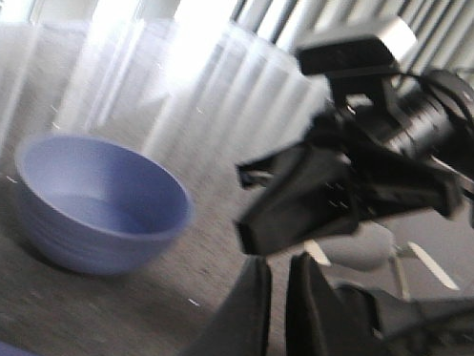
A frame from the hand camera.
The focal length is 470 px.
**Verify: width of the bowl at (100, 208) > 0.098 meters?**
yes

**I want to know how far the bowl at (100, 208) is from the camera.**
The bowl at (100, 208) sits about 449 millimeters away.

